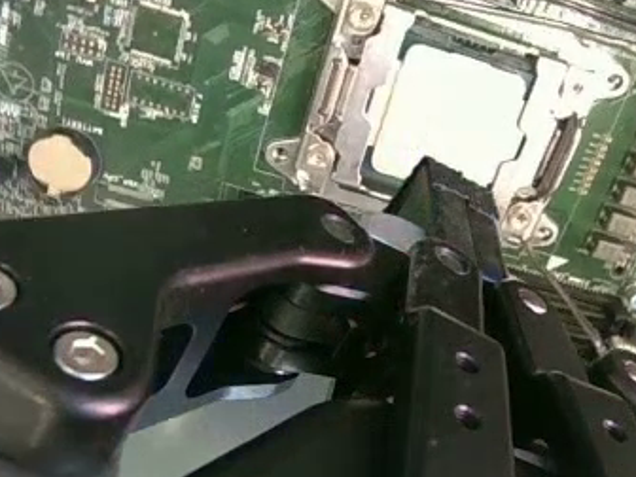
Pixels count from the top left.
Tell which is farther away: pixel (619,40) or pixel (494,398). Tell me briefly.
=> For pixel (619,40) versus pixel (494,398), the deeper object is pixel (619,40).
Is the separation between pixel (625,443) and the camera under 6 centimetres?
=> no
Given pixel (112,402) and pixel (502,339), return the one closer to the camera. Tell me briefly.
=> Measured from the camera, the closer of pixel (112,402) and pixel (502,339) is pixel (112,402).
Does pixel (633,415) fall at a range of less than 4 centimetres from the camera?
=> no
What is the distance between the camera and pixel (239,370)? Tell me briefly.
=> From the viewpoint of this photo, pixel (239,370) is 11.2 centimetres away.
In three-dimensional space, how far apart are pixel (502,339) and pixel (112,402)? Tell me briefly.
=> Measured point to point, pixel (502,339) and pixel (112,402) are 6.6 centimetres apart.
Distance of pixel (619,40) relative to pixel (239,370)? Tell me briefly.
=> The estimated distance from pixel (619,40) to pixel (239,370) is 17.6 centimetres.
